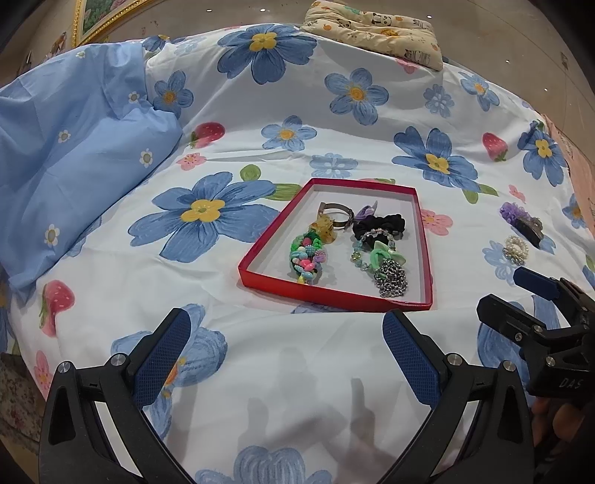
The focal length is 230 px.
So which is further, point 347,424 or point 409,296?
Point 409,296.
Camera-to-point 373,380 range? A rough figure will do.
About 13cm.
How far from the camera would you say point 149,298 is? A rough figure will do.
About 23cm.
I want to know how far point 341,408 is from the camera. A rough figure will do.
About 11cm.
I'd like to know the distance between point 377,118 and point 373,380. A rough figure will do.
About 61cm.
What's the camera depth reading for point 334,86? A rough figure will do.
About 49cm.
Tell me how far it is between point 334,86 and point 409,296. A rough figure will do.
About 54cm.
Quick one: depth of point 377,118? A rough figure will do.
About 52cm.
